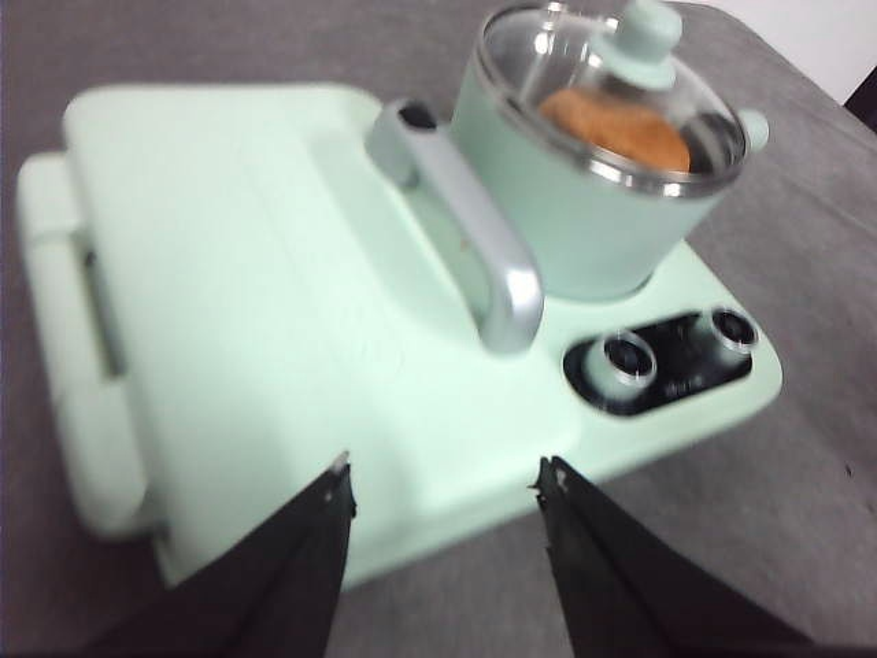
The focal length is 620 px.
### does the gripper's pointing line pass within 0.04 m of the knob at column 620, row 366
nope

### For a straight-on approach to the lid at column 550, row 58, what lateral and vertical repositioning does the gripper need first? Measure in m.
0.06 m to the right / 0.09 m up

### Could you estimate how far the lid at column 550, row 58 is from the camera? Measure in m.
0.38 m

### Is the knob at column 620, row 366 still farther away than 0.38 m along the line the tool tip is pointing?
nope

